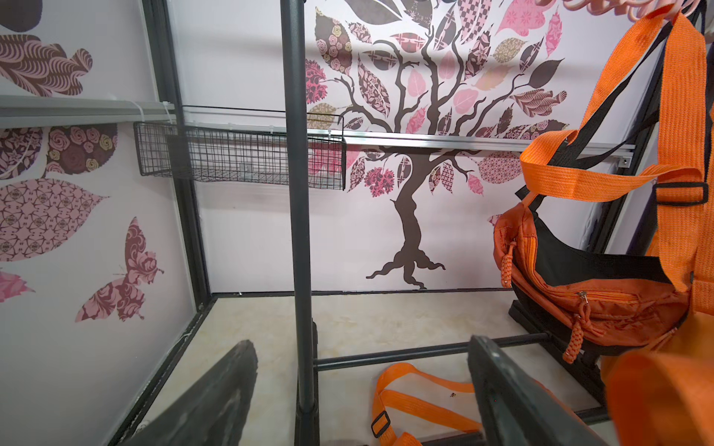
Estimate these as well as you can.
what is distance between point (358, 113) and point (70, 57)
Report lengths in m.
Just about 0.478 metres.
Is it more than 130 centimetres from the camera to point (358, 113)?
No
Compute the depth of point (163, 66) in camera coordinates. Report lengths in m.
Around 0.498 metres.
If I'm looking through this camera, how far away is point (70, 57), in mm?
Roughly 351 millimetres from the viewpoint.
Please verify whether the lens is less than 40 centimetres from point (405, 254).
No
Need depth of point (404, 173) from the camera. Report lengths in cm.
Its depth is about 67.8 centimetres.
